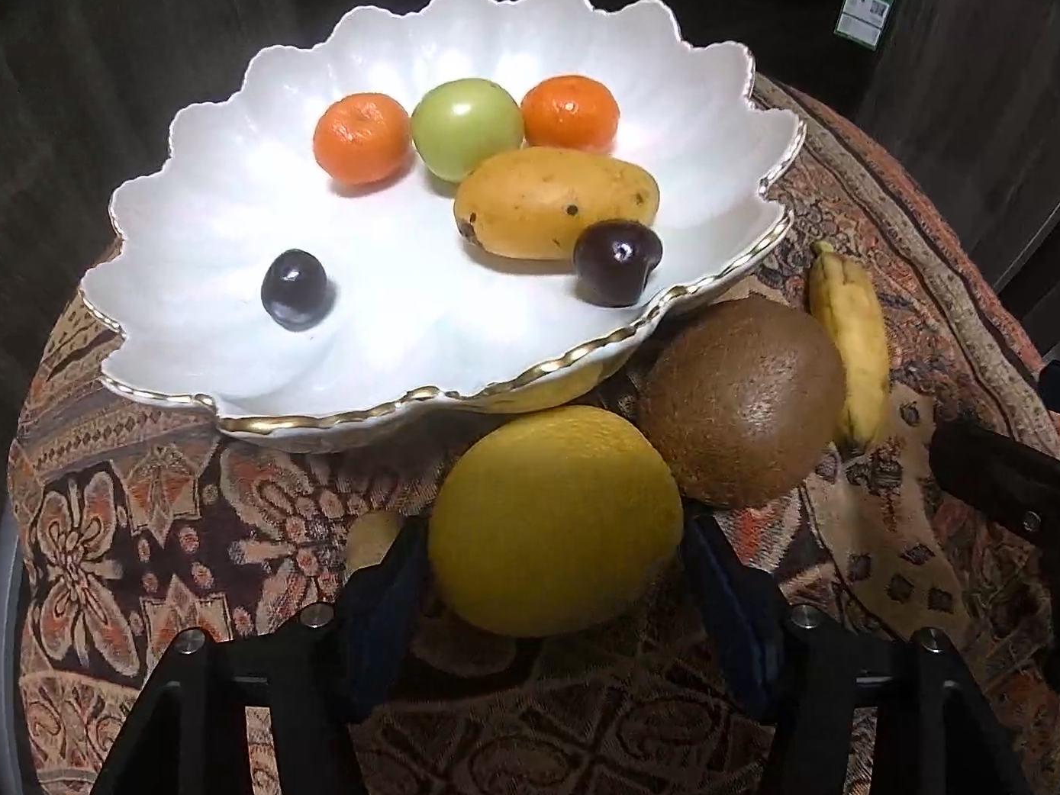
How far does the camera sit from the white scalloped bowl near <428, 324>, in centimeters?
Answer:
approx. 16.2 centimeters
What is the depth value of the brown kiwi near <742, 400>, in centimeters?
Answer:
approx. 10.9 centimeters
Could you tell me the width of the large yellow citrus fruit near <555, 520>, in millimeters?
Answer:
approx. 58 millimeters
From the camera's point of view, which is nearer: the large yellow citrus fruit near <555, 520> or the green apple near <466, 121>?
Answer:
the large yellow citrus fruit
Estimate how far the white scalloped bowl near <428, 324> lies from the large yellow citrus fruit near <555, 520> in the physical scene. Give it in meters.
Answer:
approx. 0.098 meters
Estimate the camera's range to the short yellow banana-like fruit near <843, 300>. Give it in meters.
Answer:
approx. 0.148 meters
